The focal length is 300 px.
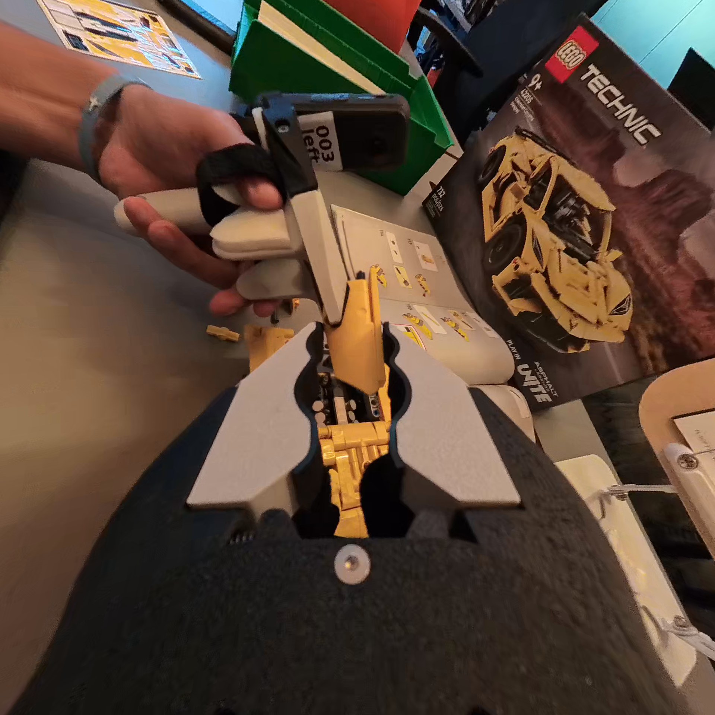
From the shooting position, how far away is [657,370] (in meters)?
0.30

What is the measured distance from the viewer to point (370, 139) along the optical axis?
0.700ft

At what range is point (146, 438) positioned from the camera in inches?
7.52

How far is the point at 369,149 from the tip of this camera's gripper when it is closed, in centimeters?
15.3

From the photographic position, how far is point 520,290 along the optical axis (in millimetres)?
398

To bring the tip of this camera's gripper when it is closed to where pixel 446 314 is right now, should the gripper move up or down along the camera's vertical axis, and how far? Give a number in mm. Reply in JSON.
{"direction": "up", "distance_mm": 39}

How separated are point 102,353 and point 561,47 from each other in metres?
0.56

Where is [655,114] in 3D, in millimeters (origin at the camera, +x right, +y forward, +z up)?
(288, 290, 235)

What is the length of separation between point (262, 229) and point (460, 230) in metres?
0.40

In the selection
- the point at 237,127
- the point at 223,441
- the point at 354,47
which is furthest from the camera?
the point at 354,47

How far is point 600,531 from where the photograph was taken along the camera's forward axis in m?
0.06

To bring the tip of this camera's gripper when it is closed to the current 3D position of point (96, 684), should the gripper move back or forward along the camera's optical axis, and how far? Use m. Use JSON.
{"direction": "back", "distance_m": 0.114}

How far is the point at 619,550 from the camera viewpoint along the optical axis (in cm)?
34.8

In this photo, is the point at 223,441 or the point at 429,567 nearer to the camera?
the point at 429,567

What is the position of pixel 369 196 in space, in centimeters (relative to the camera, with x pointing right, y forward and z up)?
(1.9, 45.6, 24.5)

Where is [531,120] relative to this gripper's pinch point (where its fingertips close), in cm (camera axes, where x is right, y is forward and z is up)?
(21.8, 22.2, 28.1)

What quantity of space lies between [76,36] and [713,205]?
0.64 m

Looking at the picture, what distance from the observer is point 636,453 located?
1.92 m

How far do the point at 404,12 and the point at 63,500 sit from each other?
1103mm

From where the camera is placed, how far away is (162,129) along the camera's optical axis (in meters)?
0.17

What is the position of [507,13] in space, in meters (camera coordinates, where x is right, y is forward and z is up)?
(0.501, 1.006, 1.152)

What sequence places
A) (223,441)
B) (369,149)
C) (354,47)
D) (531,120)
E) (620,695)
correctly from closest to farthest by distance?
1. (620,695)
2. (223,441)
3. (369,149)
4. (531,120)
5. (354,47)

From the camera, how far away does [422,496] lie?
0.223ft

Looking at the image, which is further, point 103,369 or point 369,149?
point 369,149

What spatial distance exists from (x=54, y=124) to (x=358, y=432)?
0.27 meters

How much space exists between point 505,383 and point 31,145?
0.49m

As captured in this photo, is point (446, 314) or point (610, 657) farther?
point (446, 314)
